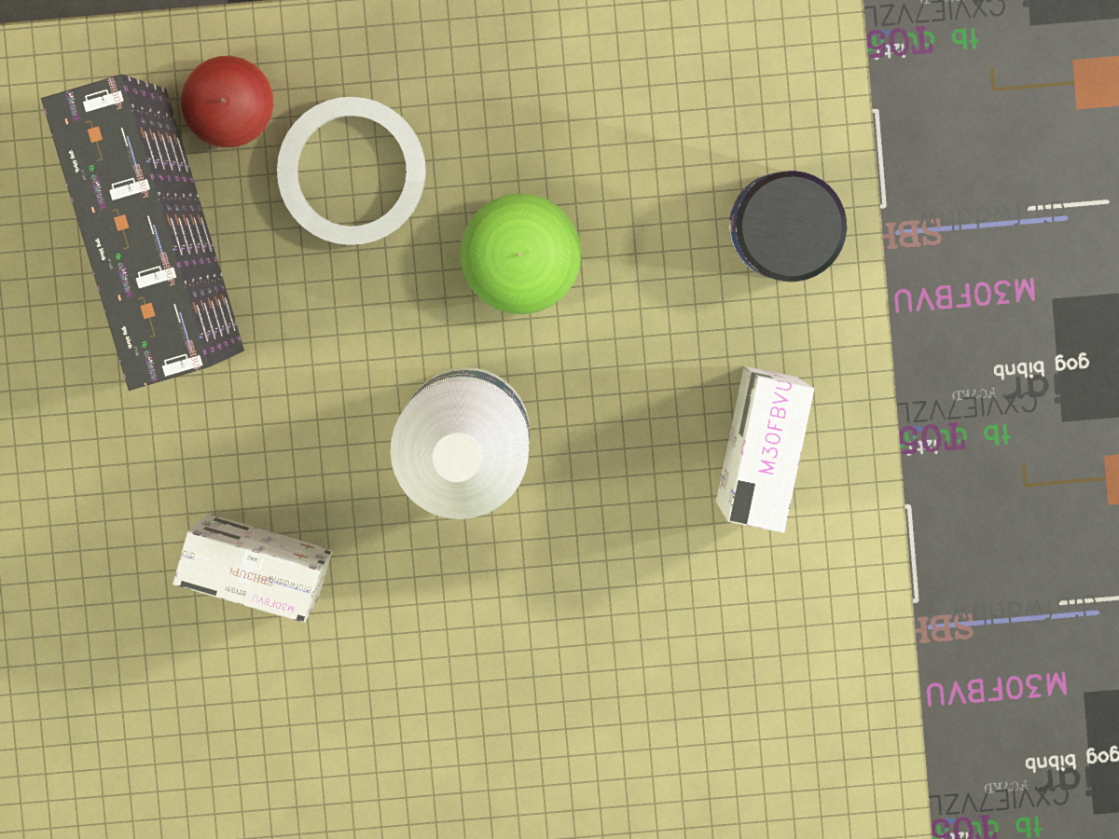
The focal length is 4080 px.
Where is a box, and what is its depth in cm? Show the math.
Location: (253, 567)
Opposite edges: (184, 547), (321, 587)
Size in the image = √((321 − 184)² + (587 − 547)²) = 143 px
True size ≈ 9.3 cm
Depth = focal length × true size ÷ size in the image = 4080 × 9.3 ÷ 143 = 265.3 cm
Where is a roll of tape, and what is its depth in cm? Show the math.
Location: (293, 156)
Opposite edges: (299, 118), (403, 222)
Size in the image = √((403 − 299)² + (222 − 118)²) = 147 px
True size ≈ 10.1 cm
Depth = focal length × true size ÷ size in the image = 4080 × 10.1 ÷ 147 = 280.3 cm
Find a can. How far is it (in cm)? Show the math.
Location: (788, 226)
Opposite edges: (729, 226), (846, 226)
Size in the image = 846 − 729 = 117 px
True size ≈ 7.7 cm
Depth = focal length × true size ÷ size in the image = 4080 × 7.7 ÷ 117 = 268.5 cm
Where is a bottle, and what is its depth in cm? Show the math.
Location: (462, 444)
Opposite edges: (391, 443), (528, 443)
Size in the image = 528 − 391 = 137 px
True size ≈ 8.7 cm
Depth = focal length × true size ÷ size in the image = 4080 × 8.7 ÷ 137 = 259.1 cm
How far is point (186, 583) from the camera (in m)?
2.67
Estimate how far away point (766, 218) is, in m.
2.71
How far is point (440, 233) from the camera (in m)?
2.82
